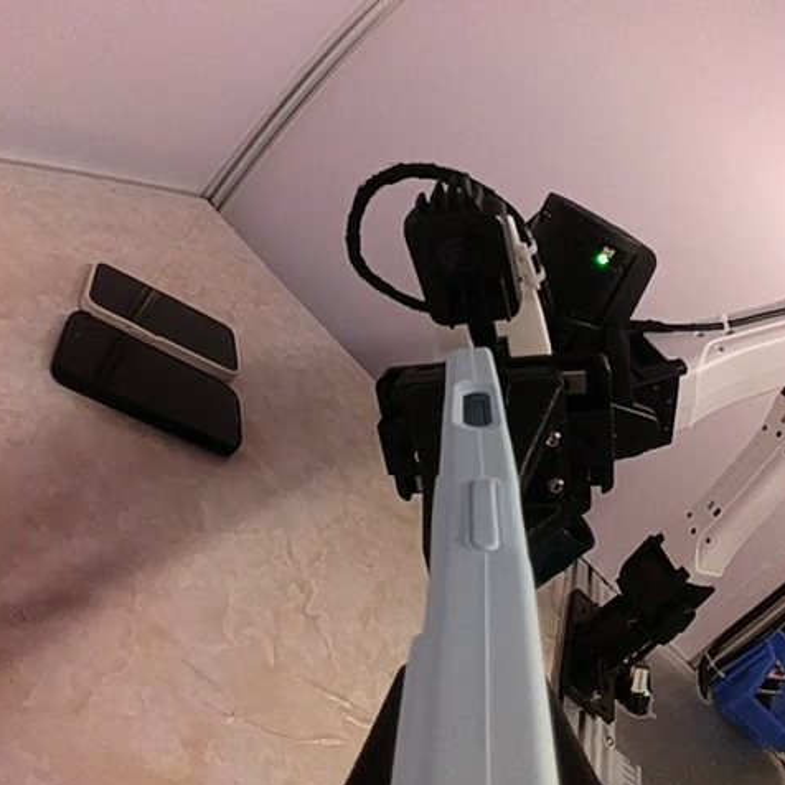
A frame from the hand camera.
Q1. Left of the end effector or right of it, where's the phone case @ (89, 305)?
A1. left

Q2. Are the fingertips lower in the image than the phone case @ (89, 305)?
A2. yes

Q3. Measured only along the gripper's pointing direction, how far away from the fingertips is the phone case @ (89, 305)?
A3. about 30.2 cm

